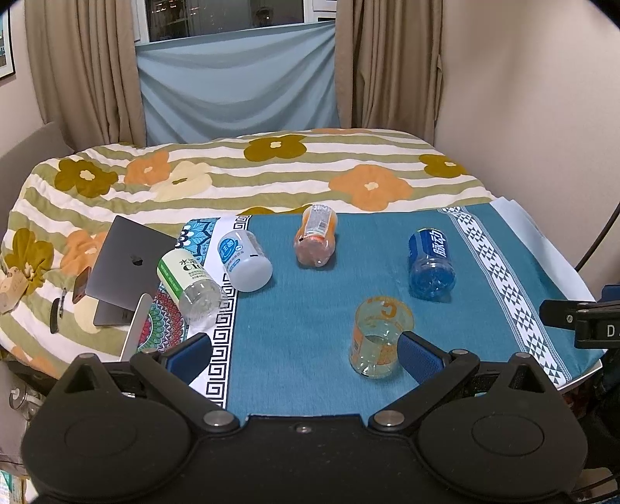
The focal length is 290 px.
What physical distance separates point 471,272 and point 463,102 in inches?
45.67

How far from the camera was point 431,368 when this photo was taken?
0.347ft

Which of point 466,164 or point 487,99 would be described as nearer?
point 487,99

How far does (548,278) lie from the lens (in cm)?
38.4

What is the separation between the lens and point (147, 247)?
696mm

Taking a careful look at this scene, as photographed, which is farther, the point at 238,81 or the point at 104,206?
the point at 238,81

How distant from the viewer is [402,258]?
0.443m

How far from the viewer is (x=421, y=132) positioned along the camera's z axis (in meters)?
1.428

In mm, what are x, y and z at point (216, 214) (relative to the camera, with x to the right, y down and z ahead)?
(-273, -168, 867)

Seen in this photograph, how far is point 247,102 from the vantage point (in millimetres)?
1419

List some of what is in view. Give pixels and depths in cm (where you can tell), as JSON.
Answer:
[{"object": "teal tabletop", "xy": [295, 310], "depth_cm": 38.1}, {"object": "pale blue cloth", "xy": [236, 85], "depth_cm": 133.9}, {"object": "clear orange-printed cup", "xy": [379, 336]}, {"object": "grey closed laptop", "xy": [128, 264], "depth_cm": 62.5}]

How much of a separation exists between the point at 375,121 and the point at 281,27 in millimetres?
764

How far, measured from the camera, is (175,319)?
0.371 metres

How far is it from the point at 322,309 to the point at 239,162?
2.926 feet

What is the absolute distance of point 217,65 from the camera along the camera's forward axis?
4.044 feet

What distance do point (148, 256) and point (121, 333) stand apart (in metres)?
0.217

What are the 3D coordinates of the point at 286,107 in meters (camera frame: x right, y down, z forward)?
(-0.096, -0.925, 1.480)

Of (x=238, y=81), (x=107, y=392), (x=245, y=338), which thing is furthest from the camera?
(x=238, y=81)
